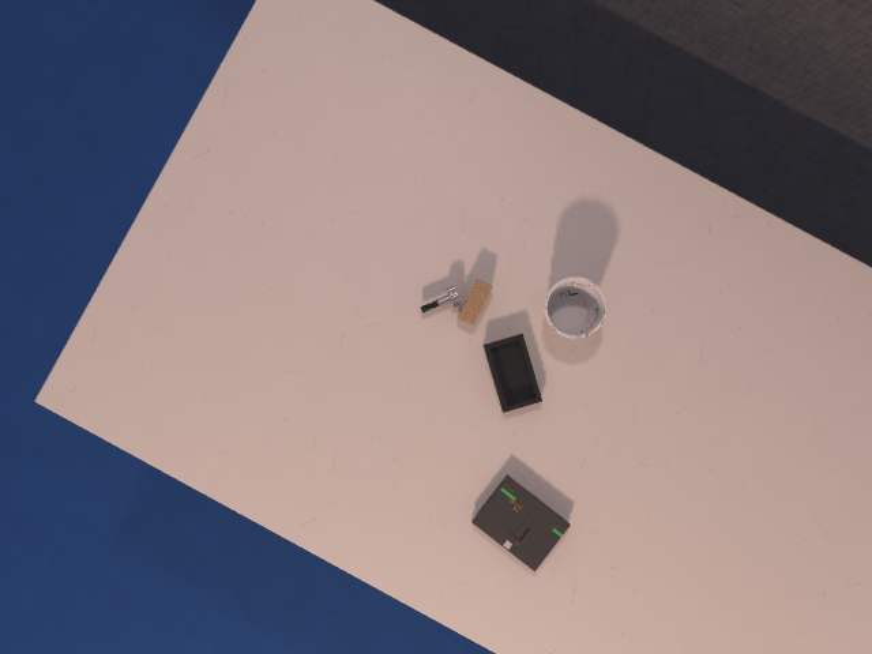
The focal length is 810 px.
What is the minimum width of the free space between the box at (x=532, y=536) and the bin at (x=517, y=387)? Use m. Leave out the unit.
0.09
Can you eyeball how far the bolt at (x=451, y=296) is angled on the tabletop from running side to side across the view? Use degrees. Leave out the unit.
23
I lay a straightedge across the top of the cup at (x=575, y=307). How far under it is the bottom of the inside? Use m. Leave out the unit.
0.06
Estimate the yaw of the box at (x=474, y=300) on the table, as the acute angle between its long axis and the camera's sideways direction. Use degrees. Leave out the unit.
63
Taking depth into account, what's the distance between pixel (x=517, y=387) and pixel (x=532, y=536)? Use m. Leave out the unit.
0.20
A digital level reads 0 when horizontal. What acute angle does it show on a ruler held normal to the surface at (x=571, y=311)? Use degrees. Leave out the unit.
90
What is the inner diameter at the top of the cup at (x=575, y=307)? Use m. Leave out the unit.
0.07
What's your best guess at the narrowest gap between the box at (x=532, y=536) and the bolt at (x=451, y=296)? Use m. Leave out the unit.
0.24
